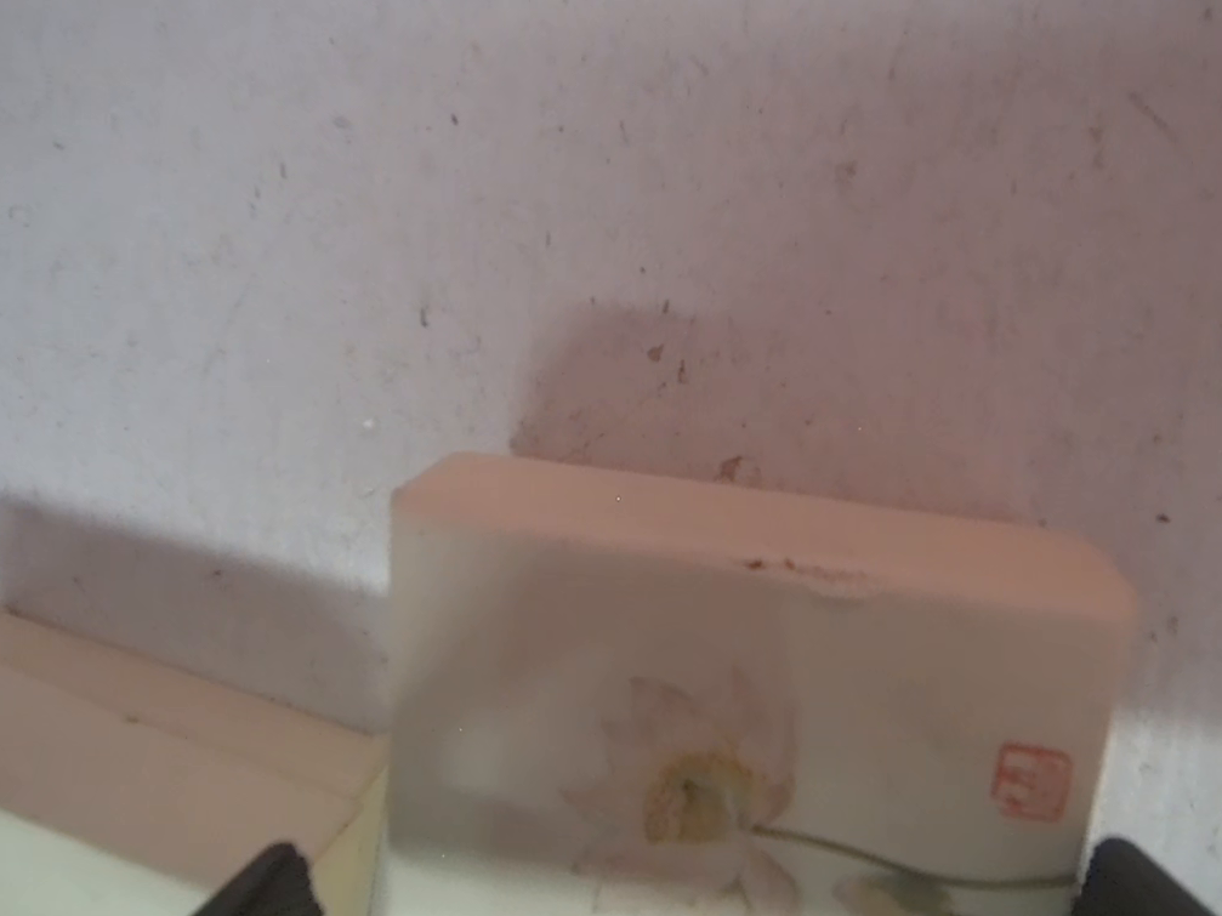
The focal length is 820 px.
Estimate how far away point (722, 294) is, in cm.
12.6
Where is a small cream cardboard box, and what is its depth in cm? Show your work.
Pixel: (695, 888)
Edges: (393, 790), (1072, 876)
Size in the image = √((1072 - 393)² + (876 - 790)²) = 684 px
Physical size ≈ 8.0 cm
Distance from the camera = focal length × physical size / size in the image = 820 × 8.0 / 684 = 9.6 cm
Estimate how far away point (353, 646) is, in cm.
14.6
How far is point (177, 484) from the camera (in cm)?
14.4
